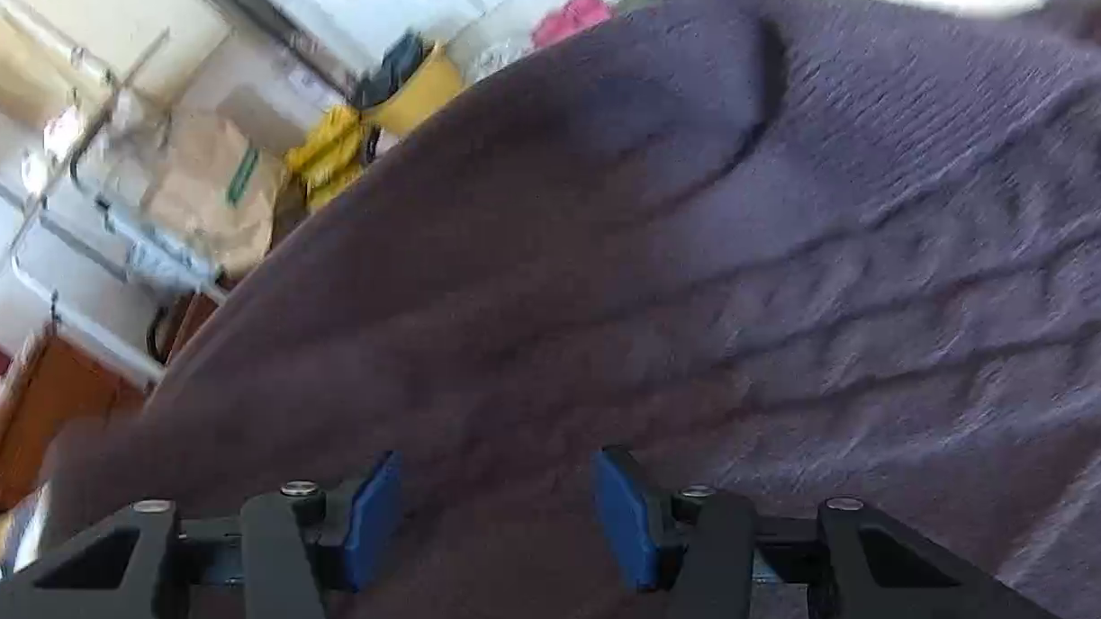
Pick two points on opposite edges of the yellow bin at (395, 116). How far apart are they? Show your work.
Actual span: about 20.2 cm
Edges: (384, 129), (452, 63)
Apparent span = sqrt((452 - 384)^2 + (129 - 63)^2) = 95 px
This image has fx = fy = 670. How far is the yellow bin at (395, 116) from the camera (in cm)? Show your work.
Distance from the camera = focal length * actual span / apparent span = 670 * 20.2 / 95 = 142.5 cm
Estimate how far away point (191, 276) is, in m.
1.621
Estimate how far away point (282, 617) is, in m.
0.063
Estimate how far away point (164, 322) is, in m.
1.815
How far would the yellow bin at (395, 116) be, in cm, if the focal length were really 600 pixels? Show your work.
Distance from the camera = focal length * actual span / apparent span = 600 * 20.2 / 95 = 127.6 cm
